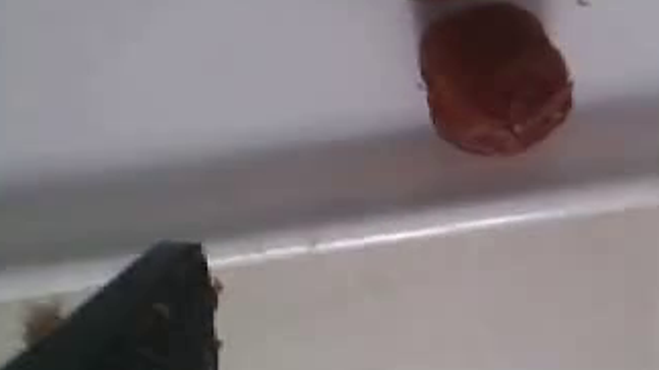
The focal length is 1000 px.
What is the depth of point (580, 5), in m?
0.191
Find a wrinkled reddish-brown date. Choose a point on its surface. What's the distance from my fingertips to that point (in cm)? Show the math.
Where the fingertips would meet: at (471, 317), depth: about 12.0 cm
Wrinkled reddish-brown date: at (495, 76), depth: about 17.1 cm
Ahead = object depth - fingertip depth = 17.1 - 12.0 = 5.1 cm
Right of the fingertips: about 0.5 cm
Down from the fingertips: about -2.7 cm
Distance = sqrt(ahead^2 + right^2 + down^2) = sqrt(5.1^2 + 0.5^2 + (-2.7)^2) = 5.8 cm
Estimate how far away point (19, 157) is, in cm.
19.1
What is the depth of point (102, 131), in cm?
19.0
